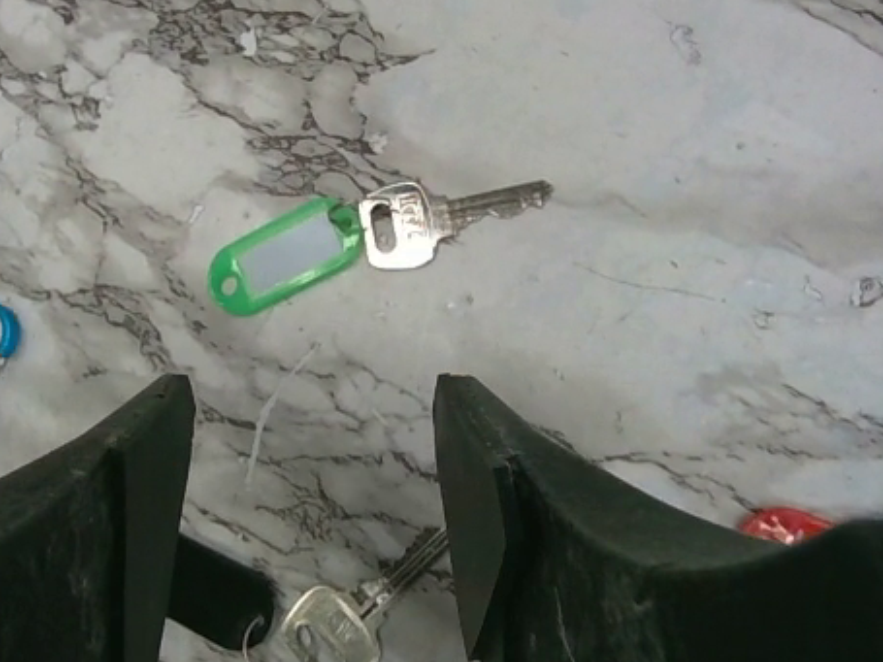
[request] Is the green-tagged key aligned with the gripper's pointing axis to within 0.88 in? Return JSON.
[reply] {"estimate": false}
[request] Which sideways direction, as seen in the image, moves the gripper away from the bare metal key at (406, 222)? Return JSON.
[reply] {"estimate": "left"}
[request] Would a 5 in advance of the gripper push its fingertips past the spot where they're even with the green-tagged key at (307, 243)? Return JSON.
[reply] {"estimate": true}
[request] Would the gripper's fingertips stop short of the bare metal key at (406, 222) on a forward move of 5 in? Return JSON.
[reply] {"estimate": false}
